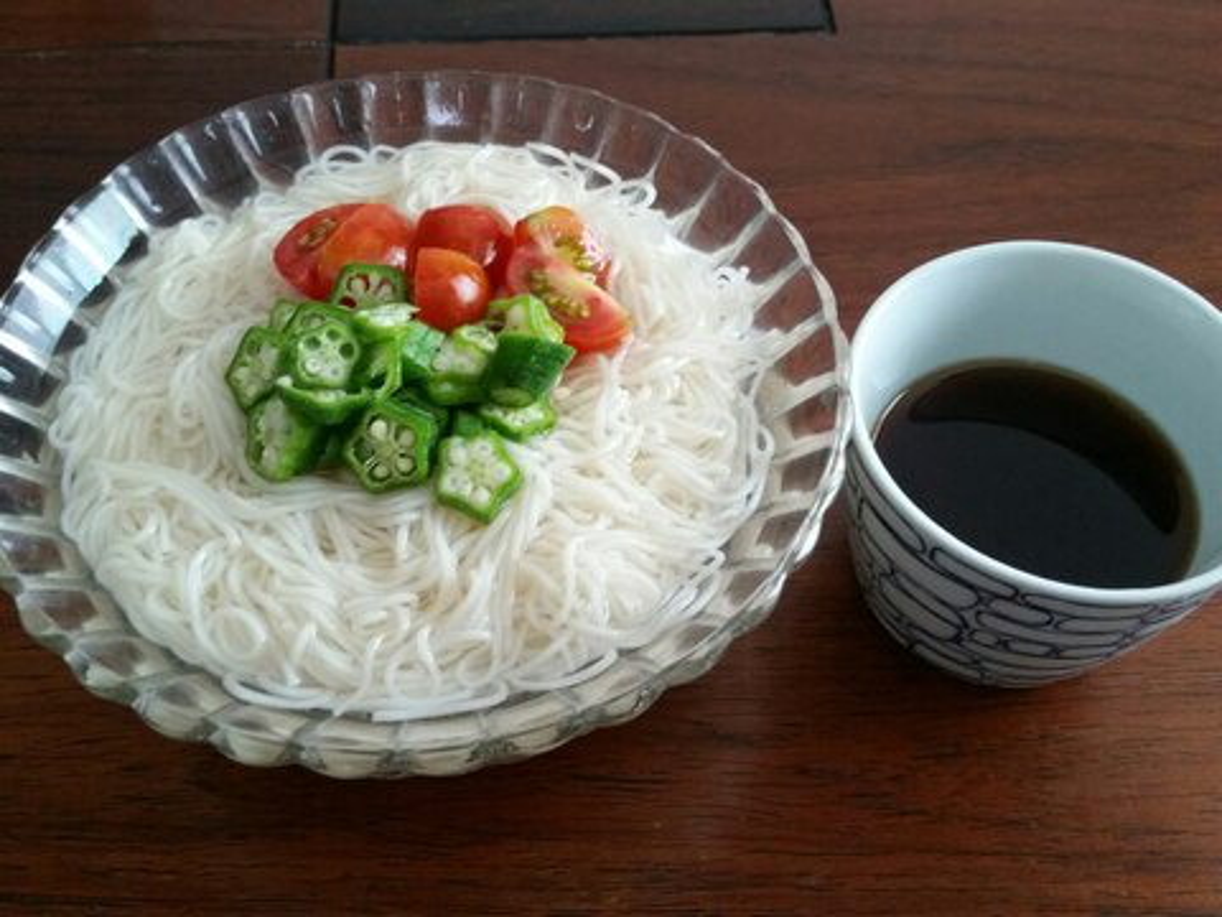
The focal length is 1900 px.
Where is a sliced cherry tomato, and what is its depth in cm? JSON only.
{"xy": [568, 299], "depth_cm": 42.6}
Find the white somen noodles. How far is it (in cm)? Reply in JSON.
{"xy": [408, 551], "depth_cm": 40.5}
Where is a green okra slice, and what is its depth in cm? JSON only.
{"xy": [390, 447], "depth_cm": 40.3}
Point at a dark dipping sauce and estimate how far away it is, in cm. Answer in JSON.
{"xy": [1045, 475], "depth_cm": 41.8}
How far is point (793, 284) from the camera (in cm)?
44.3
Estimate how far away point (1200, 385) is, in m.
0.413
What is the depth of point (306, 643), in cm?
39.2
